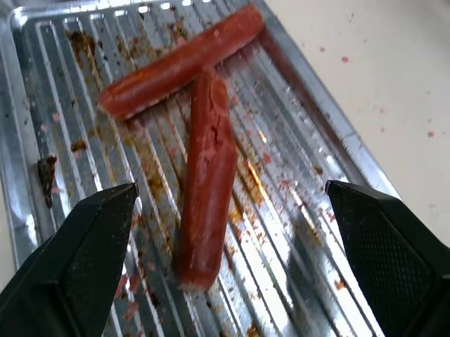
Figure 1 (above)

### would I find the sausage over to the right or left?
Left.

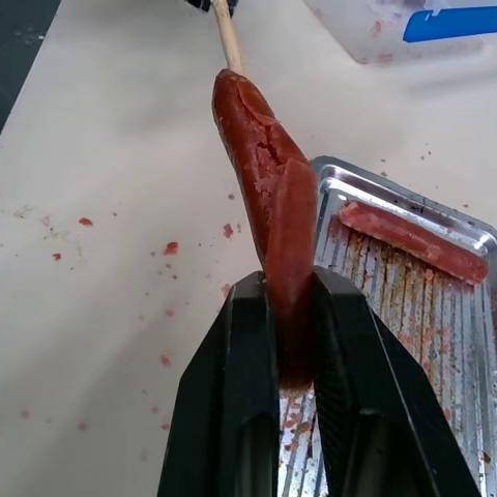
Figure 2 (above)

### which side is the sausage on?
Right.

